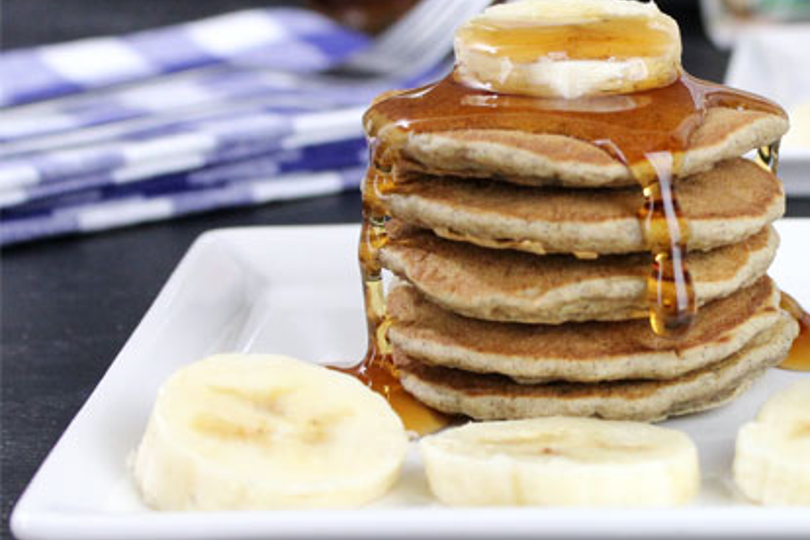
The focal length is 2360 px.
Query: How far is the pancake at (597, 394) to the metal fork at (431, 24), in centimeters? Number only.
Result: 25.6
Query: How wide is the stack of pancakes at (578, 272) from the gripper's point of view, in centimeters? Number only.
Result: 5.8
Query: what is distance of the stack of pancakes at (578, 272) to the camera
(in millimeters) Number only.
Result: 350
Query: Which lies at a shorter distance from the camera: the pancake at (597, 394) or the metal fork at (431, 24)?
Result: pancake
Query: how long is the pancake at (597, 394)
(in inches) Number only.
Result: 2.2
